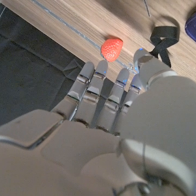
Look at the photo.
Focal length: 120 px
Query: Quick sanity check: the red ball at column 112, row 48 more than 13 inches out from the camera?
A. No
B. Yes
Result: A. No
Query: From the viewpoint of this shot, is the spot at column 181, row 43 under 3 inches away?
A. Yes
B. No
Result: B. No
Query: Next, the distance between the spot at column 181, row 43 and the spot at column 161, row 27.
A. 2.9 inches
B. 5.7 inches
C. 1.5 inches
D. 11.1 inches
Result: C. 1.5 inches
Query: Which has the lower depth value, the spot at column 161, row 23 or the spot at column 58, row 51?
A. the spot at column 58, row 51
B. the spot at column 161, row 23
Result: B. the spot at column 161, row 23
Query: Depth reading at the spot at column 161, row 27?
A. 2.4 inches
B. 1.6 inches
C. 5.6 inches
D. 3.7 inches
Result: C. 5.6 inches
